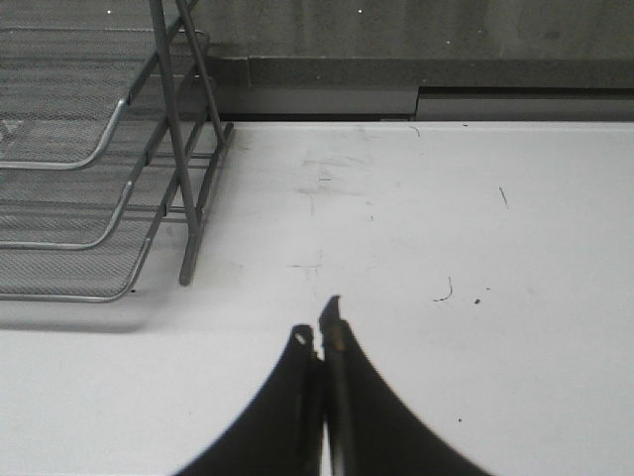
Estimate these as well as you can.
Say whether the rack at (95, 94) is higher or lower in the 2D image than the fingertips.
Higher
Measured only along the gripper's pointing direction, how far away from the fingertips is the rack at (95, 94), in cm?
Approximately 32.6 centimetres
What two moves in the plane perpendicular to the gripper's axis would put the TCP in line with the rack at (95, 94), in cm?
Left: 18.9 centimetres, up: 3.0 centimetres
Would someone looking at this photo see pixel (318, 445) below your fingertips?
Yes
